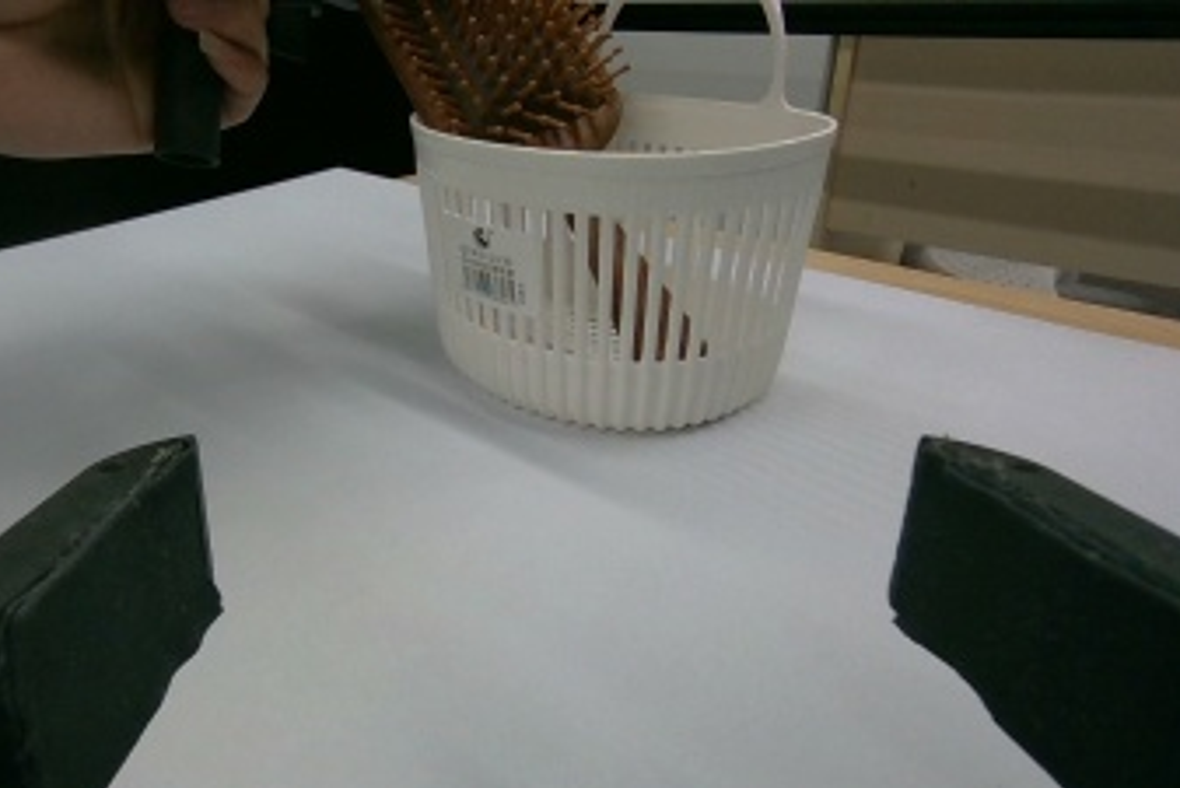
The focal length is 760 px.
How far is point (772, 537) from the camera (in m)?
0.229
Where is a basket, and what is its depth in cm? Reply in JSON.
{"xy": [614, 253], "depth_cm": 24.4}
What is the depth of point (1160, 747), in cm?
6.3
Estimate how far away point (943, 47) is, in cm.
118.2
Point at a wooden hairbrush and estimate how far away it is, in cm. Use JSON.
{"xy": [505, 64], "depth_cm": 30.1}
